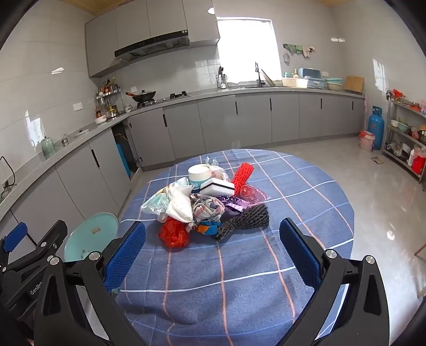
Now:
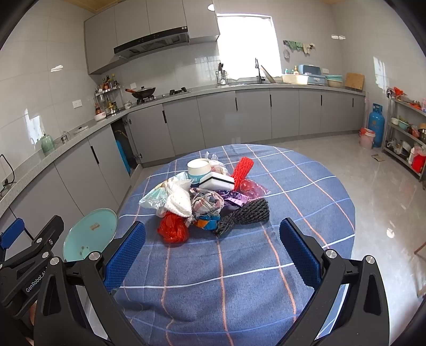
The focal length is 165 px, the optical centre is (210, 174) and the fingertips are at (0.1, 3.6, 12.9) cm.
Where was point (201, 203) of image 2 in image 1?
[202, 209]
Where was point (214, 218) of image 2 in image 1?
[215, 224]
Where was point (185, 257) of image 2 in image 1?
[186, 262]
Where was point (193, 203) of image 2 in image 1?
[193, 208]
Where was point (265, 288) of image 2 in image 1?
[265, 292]
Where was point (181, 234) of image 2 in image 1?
[182, 239]
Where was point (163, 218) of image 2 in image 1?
[165, 223]
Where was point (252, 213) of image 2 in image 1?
[252, 219]
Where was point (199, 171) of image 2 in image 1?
[200, 177]
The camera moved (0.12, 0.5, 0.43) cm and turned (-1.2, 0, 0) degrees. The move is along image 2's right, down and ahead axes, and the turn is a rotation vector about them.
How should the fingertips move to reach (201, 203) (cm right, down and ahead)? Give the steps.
Same point in image 1: (202, 209)
Lens distortion: small
Corrected for the turn = (202, 209) rotated by (1.2, 0, 0) degrees = (202, 205)
Disparity in y = 205 − 203 = 2 px, too small to triangulate
Depth by eye ≈ 27.3 cm
Right of the camera = (x − centre x) × depth ÷ focal length = (201 − 210) × 27.3 ÷ 165 = -1.5 cm
Down from the camera = (y − centre y) × depth ÷ focal length = (203 − 174) × 27.3 ÷ 165 = 4.8 cm
From the fingertips = (right, down, depth) − fingertips = (-1.5, 4.8, 27.3) − (0.1, 3.6, 12.9) = (-1.6, 1.2, 14.4) cm
Is that point where the fingertips would close? no
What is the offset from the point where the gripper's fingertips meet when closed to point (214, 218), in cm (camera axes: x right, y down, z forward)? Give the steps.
Same point in image 1: (215, 224)
Lens distortion: small
Corrected for the turn = (215, 224) rotated by (1.2, 0, 0) degrees = (215, 220)
Disparity in y = 220 − 218 = 2 px, too small to triangulate
Depth by eye ≈ 28.9 cm
Right of the camera ≈ 0.7 cm
Down from the camera ≈ 7.9 cm
From the fingertips = (right, down, depth) − fingertips = (0.7, 7.9, 28.9) − (0.1, 3.6, 12.9) = (0.6, 4.3, 16.0) cm
Is that point where the fingertips would close? no
